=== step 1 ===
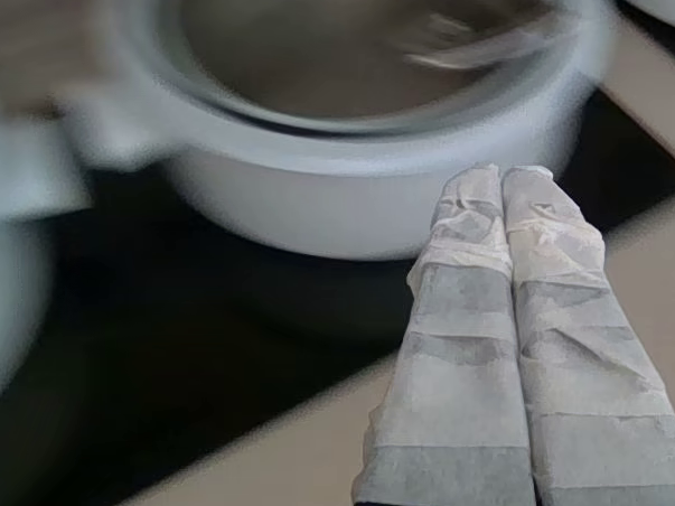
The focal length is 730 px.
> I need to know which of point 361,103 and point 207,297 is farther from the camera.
Point 361,103.
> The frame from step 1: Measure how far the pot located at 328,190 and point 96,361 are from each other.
7.3 in.
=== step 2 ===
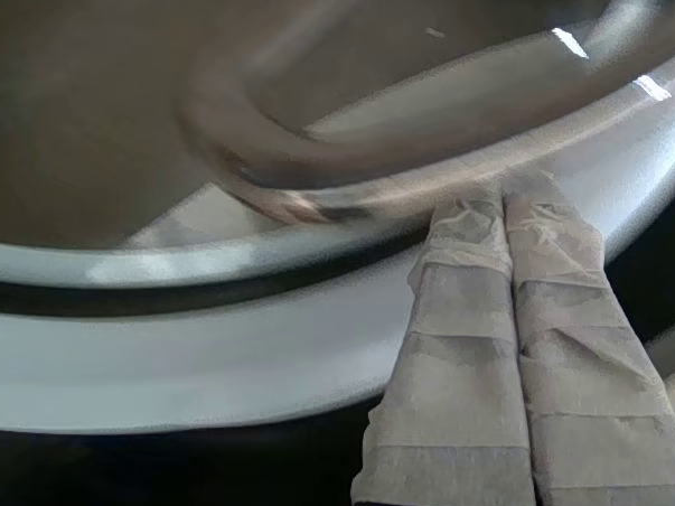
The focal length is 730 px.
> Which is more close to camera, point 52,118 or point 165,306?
Point 165,306.
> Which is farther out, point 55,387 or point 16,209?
Point 16,209.
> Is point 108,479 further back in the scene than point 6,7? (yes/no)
No.
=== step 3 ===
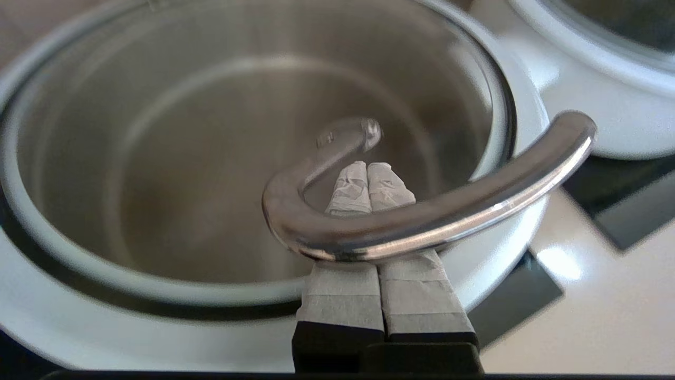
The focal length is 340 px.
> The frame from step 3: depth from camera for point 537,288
13.3 in.
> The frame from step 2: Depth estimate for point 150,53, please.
12.4 in.
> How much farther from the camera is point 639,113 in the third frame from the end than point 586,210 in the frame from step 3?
9.0 in.
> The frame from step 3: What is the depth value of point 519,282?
13.3 in.
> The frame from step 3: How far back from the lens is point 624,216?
14.9 in.
